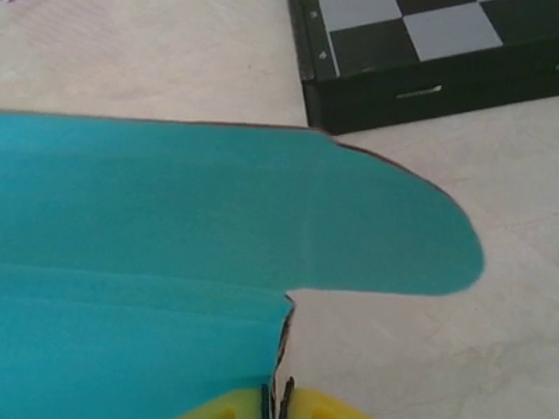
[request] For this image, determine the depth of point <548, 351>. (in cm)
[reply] About 21.0cm
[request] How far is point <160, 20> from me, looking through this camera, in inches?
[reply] About 16.6in
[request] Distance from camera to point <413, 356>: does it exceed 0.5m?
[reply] No
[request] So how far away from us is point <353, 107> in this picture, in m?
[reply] About 0.288m
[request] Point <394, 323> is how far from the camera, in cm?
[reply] About 22.8cm
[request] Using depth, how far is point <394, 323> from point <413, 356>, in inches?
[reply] About 0.6in
